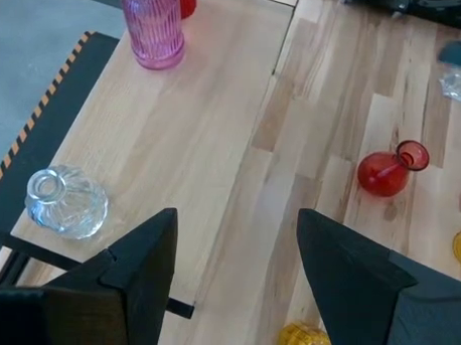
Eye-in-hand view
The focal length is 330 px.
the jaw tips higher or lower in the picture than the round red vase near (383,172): Lower
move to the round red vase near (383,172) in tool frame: Right 22.9 cm, down 10.7 cm and forward 32.9 cm
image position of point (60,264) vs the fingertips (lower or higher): Lower
